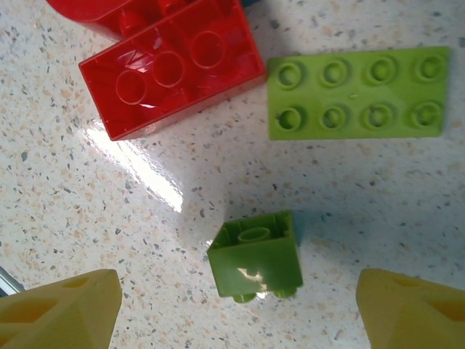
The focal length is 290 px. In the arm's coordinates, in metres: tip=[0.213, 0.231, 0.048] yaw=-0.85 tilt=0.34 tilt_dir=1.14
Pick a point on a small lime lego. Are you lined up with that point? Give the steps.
Small lime lego: pixel (256, 254)
Spot straight below the gripper: (241, 271)
Gap right in the picture ≈ 0.005 m
Gap up in the picture ≈ 0.007 m
Picture right, in the arm's axes = (cos(yaw), sin(yaw)) = (cos(-0.85), sin(-0.85)) = (0.660, -0.751)
Picture up, in the arm's axes = (-sin(yaw), cos(yaw)) = (0.751, 0.660)
Move = gap right · picture right + gap up · picture up = 0.005 · (0.660, -0.751) + 0.007 · (0.751, 0.660) = (0.009, 0.001) m
New position = tip + move = (0.213, 0.231) + (0.009, 0.001) = (0.222, 0.232) m
Length of the move = √(0.009² + 0.001²) = 0.009 m
Lined up (within 0.02 m)? 0.009 < 0.02, so yes
